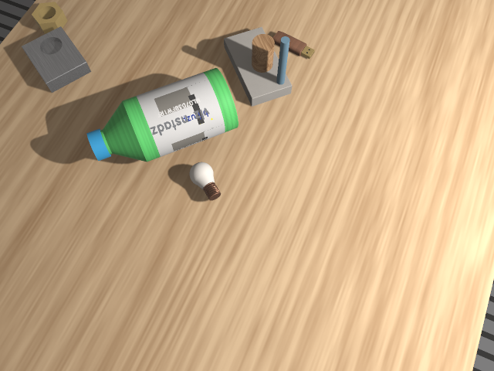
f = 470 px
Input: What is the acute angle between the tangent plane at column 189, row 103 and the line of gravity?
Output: 70 degrees
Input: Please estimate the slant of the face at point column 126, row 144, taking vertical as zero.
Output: 30 degrees
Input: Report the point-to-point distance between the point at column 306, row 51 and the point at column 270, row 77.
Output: 2.5 in
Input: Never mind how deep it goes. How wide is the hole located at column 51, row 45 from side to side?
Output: 1.0 in
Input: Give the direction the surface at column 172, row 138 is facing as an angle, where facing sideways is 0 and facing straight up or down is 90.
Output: 22 degrees
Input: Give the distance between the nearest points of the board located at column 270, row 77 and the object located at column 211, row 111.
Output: 1.2 in
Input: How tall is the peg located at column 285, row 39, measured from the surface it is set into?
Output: 2.7 in
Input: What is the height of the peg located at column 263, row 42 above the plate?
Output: 1.4 in
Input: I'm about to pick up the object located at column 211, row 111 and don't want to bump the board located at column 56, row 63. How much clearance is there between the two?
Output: 3.5 in
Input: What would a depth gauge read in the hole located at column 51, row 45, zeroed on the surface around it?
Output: 0.3 in
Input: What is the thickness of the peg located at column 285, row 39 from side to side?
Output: 0.4 in
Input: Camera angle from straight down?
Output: 23 degrees
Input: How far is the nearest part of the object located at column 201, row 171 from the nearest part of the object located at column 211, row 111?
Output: 0.8 in
